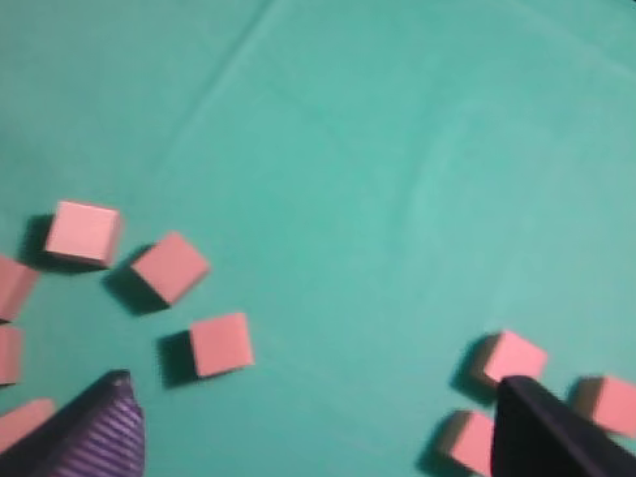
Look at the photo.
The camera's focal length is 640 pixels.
Which of the cubes seen at (220, 343) and the spot at pixel (627, 240) is at the front, depth-wise?
Answer:
the cubes seen at (220, 343)
The spot at pixel (428, 347) — depth in centimeters?
Answer:
approximately 40.4 centimetres
i need the depth for the spot at pixel (442, 189)
Use centimeters.
Answer:
approximately 42.7 centimetres
The spot at pixel (176, 183) — depth in centimeters?
Answer:
approximately 40.0 centimetres
